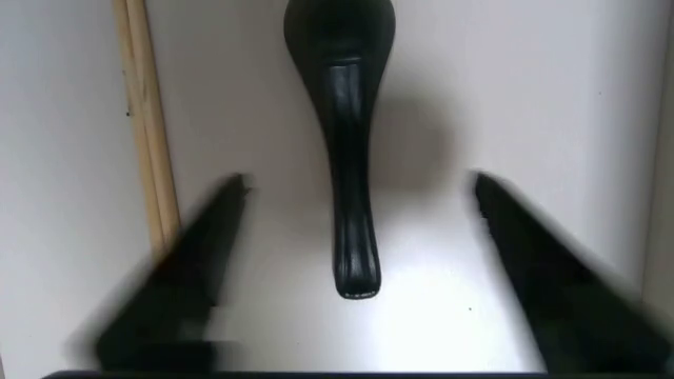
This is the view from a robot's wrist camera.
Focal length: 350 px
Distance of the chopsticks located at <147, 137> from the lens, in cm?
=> The chopsticks located at <147, 137> sits about 17cm away.
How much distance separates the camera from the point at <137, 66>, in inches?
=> It's 6in away.
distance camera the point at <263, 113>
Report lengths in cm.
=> I'd estimate 17cm.
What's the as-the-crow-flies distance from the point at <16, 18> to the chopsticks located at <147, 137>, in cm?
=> About 8cm, straight-line.
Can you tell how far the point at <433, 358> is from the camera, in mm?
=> 203mm or so.
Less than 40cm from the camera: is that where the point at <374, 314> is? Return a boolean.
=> true
